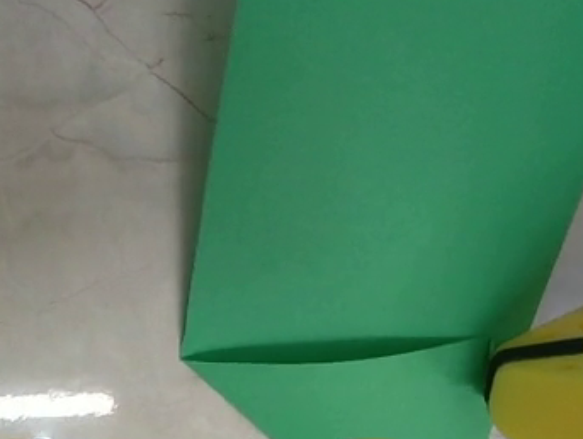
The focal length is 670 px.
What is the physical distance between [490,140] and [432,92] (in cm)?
2.0

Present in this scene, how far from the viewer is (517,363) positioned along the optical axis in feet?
0.536

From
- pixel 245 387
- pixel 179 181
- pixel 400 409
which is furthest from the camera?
pixel 400 409

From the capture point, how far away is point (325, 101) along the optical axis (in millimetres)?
133

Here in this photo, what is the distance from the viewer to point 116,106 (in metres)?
0.116

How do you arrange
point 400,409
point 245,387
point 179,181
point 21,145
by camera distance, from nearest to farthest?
point 21,145 → point 179,181 → point 245,387 → point 400,409

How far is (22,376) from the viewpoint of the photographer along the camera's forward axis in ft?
0.375

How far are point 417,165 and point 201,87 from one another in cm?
5.0

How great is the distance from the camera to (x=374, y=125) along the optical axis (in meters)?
0.139

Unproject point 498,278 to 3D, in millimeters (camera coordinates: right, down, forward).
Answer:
(49, 14, 170)

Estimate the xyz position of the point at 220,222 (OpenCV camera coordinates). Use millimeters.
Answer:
(-14, 1, 133)

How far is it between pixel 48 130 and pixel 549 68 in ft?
0.350

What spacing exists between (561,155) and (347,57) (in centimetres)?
6.3

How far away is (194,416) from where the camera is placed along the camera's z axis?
0.143 m

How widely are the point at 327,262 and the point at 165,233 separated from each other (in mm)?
37

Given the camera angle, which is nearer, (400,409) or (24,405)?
(24,405)

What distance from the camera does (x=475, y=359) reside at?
17.5cm

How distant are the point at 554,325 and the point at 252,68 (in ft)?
0.355

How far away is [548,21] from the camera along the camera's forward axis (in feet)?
0.484

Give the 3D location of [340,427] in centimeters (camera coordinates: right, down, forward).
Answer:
(1.1, 5.0, 16.4)

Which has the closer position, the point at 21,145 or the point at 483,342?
the point at 21,145

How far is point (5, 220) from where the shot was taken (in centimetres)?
10.7

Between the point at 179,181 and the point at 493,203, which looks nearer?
the point at 179,181
